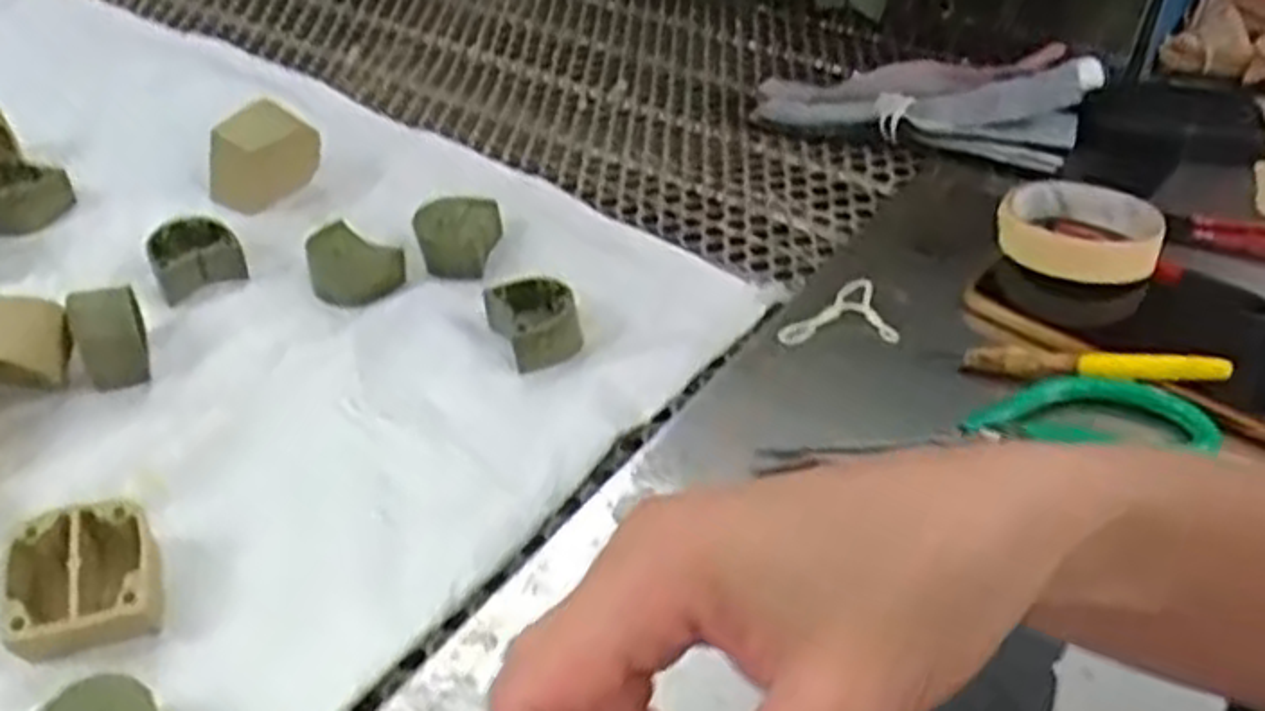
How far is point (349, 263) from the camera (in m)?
0.581
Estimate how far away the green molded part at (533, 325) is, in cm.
55.6
